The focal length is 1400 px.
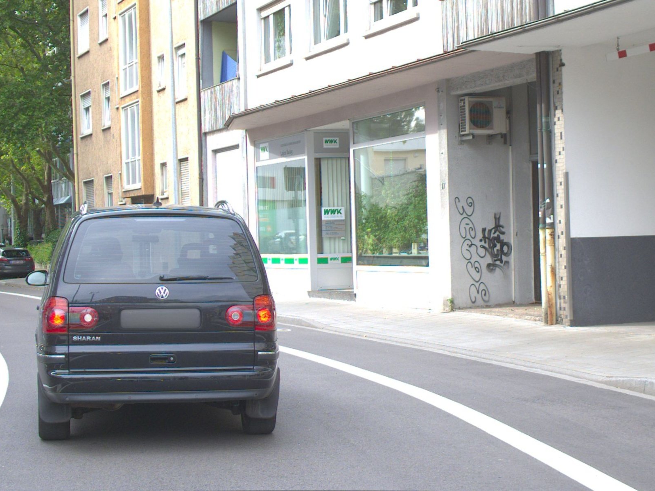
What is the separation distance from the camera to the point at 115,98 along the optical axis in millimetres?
45497

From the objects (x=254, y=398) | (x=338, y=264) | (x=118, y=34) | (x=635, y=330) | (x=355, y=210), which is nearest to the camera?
(x=254, y=398)

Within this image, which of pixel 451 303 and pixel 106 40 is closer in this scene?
pixel 451 303

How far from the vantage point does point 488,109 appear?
22272mm

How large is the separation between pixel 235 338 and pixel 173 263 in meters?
0.65

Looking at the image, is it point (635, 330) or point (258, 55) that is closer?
point (635, 330)

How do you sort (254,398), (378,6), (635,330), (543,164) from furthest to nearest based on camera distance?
(378,6), (543,164), (635,330), (254,398)

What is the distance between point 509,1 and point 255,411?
41.9 ft

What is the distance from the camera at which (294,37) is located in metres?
30.6

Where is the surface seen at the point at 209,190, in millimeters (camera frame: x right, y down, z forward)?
(-3003, -1401, 35759)

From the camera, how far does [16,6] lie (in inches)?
1995

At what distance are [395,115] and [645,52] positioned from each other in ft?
20.2

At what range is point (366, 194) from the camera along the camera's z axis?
85.7 feet

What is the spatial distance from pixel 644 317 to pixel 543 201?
152 inches

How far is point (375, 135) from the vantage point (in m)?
25.9

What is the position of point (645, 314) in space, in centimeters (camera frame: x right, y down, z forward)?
(440, 94, 1945)

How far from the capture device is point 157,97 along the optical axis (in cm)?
3958

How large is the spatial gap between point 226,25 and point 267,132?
16.0 feet

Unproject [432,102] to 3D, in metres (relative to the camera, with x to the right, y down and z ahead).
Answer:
(1.76, -2.38, 23.44)

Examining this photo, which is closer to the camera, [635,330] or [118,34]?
[635,330]

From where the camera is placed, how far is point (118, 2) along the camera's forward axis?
147 ft

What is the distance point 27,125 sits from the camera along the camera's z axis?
2090 inches

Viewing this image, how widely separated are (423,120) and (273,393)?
15018 millimetres
